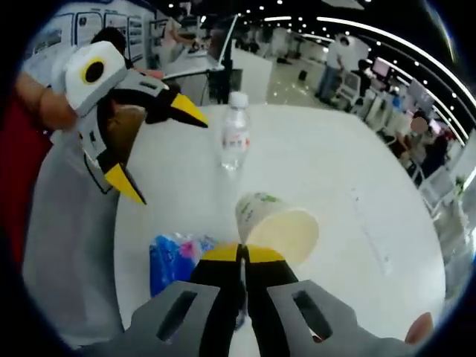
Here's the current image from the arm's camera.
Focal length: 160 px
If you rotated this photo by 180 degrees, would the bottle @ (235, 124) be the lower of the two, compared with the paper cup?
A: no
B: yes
B: yes
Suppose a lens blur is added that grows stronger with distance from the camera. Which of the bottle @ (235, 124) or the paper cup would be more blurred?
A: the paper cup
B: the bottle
B: the bottle
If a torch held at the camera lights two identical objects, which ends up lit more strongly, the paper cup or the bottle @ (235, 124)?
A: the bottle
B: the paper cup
B: the paper cup
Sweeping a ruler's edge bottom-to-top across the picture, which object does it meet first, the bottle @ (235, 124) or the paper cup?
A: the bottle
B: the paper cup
B: the paper cup
